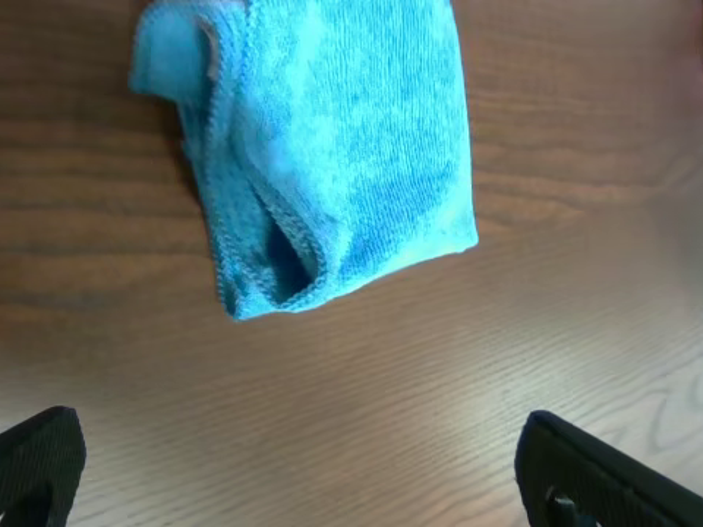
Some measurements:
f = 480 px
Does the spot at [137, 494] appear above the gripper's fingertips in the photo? no
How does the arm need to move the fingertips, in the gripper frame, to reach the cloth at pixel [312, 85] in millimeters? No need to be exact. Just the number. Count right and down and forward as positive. [7, -53, 131]
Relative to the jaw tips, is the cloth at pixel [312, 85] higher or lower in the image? higher
